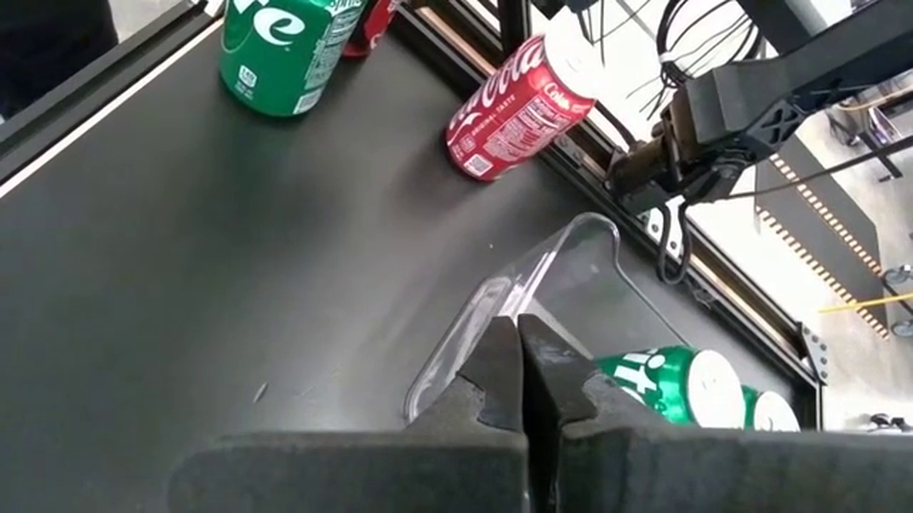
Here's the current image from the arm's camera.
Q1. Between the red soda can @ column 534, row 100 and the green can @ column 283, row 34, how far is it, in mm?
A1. 154mm

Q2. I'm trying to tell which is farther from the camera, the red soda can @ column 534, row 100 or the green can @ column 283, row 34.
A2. the red soda can

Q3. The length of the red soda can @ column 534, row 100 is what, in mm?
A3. 129mm

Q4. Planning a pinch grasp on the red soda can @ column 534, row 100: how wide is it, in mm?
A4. 62mm

